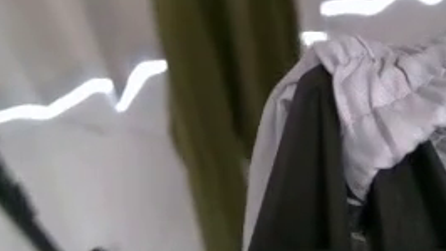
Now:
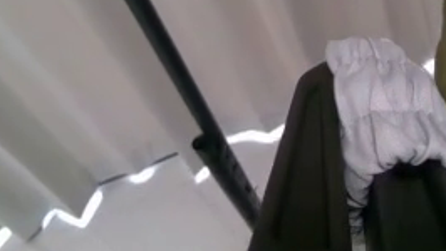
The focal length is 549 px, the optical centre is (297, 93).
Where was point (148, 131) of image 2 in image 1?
out of view
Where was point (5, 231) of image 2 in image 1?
out of view
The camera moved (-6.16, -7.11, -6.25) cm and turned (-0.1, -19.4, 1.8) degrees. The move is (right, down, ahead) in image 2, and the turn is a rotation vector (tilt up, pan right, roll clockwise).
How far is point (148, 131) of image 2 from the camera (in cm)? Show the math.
Match in image 1: out of view, so can't triangulate
Estimated depth ≈ 146.8 cm
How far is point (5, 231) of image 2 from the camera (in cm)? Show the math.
Match in image 1: out of view, so can't triangulate
Estimated depth ≈ 152.1 cm
